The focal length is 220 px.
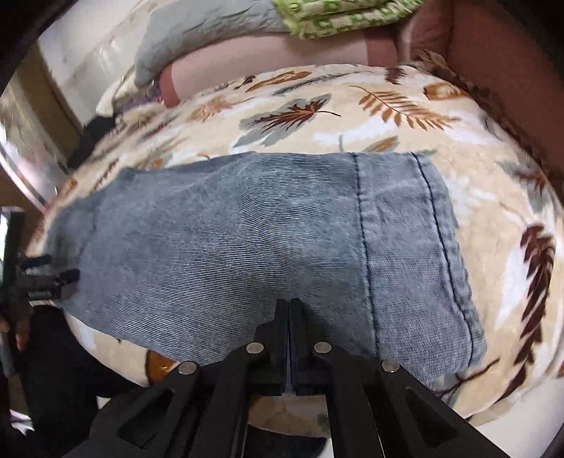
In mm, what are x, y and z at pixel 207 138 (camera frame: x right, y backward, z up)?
(-122, -293, 173)

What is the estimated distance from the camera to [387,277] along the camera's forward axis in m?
0.108

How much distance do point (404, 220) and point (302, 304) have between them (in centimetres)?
8.1

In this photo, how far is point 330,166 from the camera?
0.157 m

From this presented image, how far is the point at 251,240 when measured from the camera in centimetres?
14.4

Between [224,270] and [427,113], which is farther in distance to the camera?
[427,113]

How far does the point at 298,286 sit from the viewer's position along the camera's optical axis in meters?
0.122

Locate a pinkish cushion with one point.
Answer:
(268, 59)

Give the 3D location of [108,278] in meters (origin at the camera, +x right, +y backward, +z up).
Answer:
(-0.186, -0.170, -0.032)

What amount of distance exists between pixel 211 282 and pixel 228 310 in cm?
2.5

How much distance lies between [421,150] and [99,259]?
38.3 centimetres

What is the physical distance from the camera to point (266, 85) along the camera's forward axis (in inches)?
15.69

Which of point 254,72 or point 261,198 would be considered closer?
point 261,198

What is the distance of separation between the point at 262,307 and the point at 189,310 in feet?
0.177

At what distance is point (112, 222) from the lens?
214 mm

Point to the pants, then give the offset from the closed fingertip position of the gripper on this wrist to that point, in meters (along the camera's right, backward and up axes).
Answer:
(230, 246), offset (-0.040, -0.018, 0.038)

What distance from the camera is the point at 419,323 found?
0.090 m

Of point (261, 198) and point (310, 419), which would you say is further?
point (261, 198)

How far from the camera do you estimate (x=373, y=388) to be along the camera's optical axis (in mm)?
61
